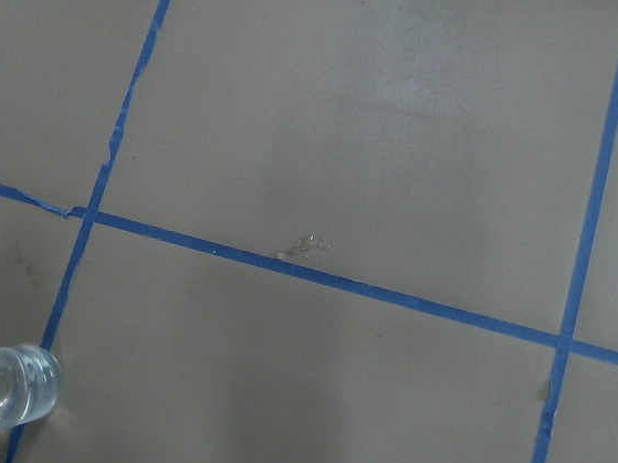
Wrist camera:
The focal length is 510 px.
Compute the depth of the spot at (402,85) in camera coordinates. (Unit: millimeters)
438 mm.
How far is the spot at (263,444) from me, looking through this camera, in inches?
I'd estimate 15.8 in.
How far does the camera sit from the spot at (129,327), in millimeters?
I'd estimate 422 mm.
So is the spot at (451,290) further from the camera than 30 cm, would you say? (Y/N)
Y.
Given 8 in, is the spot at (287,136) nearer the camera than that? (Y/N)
N.
